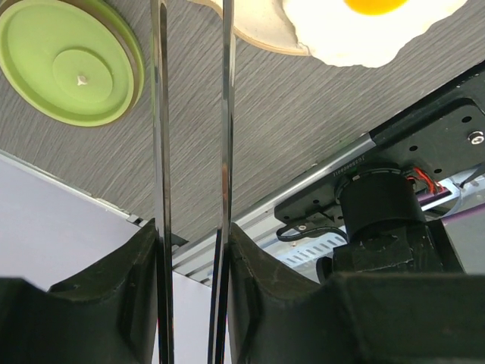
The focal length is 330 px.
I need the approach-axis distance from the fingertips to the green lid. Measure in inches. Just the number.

5.8

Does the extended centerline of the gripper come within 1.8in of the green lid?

Nope.

